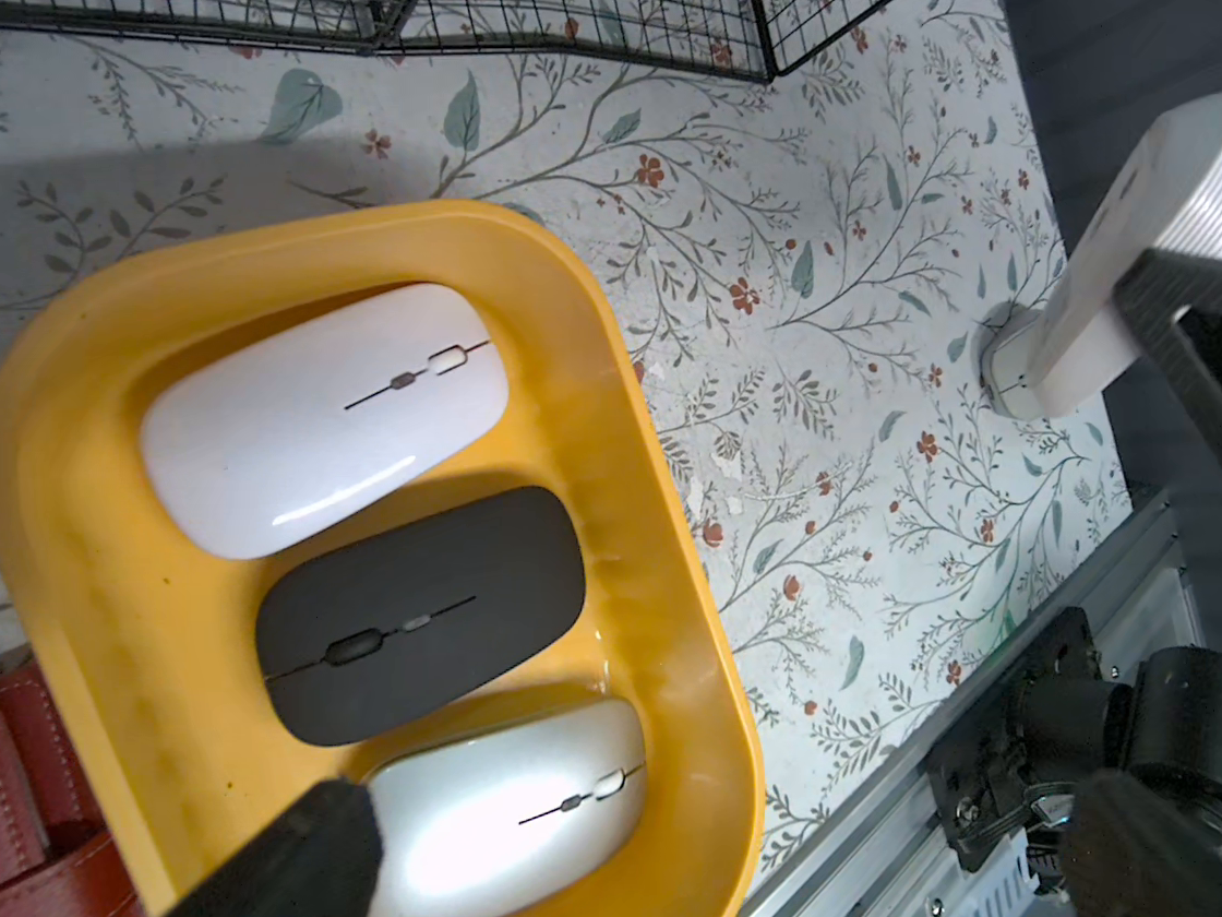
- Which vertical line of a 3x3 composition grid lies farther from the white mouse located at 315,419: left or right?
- Right.
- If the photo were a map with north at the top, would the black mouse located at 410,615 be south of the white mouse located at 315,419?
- Yes.
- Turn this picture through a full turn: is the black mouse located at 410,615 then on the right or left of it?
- Left.
